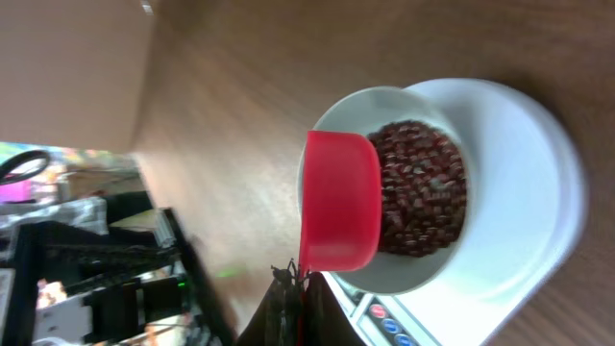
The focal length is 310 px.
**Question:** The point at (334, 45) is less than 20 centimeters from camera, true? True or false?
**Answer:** false

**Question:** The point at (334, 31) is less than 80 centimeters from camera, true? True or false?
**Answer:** true

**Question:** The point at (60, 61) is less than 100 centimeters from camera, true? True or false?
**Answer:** true

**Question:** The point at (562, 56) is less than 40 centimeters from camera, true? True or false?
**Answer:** true

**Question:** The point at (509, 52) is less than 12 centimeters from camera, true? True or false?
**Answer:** false

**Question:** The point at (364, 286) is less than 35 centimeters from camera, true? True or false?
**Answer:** true

